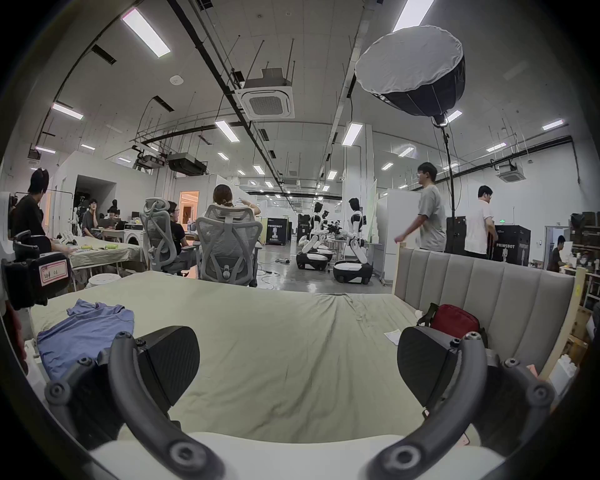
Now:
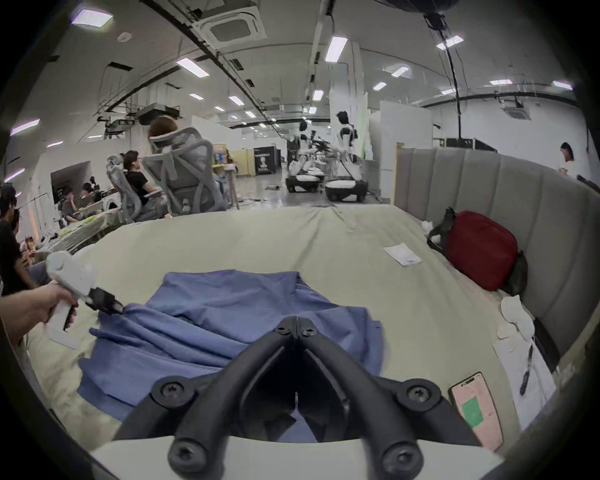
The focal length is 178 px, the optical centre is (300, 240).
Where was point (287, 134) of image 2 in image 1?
[299, 208]
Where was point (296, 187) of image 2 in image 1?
[306, 265]
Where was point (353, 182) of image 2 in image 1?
[360, 265]
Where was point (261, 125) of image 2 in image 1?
[276, 195]
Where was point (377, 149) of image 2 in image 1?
[382, 233]
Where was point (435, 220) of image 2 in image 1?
[424, 310]
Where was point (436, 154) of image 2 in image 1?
[429, 257]
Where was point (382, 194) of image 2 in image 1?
[385, 277]
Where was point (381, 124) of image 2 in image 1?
[387, 209]
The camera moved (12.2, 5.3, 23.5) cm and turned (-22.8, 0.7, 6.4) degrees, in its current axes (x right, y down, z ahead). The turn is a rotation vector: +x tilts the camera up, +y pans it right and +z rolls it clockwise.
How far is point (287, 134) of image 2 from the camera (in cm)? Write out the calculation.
Match in image 1: (299, 208)
Lens distortion: too large to triangulate
Depth ≈ 660.8 cm
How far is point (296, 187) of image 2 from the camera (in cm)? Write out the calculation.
Match in image 1: (306, 265)
Lens distortion: small
Without the rotation = (306, 265) rotated by (22.8, -0.7, -6.4) degrees = (303, 192)
Disparity in x = 303 - 296 = 7 px, too small to triangulate
Depth ≈ 368.1 cm
